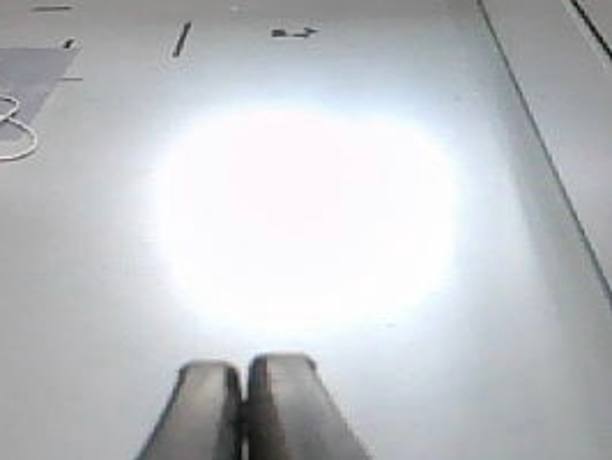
From the lens, the surface at (139,44) is about 8.9 feet away.
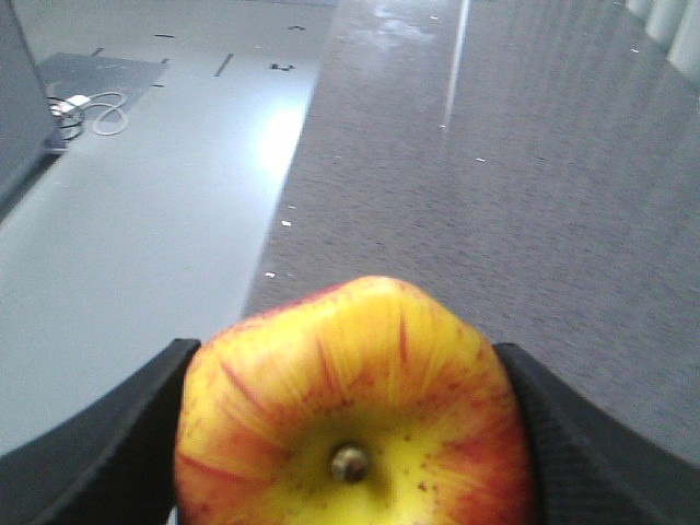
From the lens, the surface at (115,346) is about 5.0 feet away.
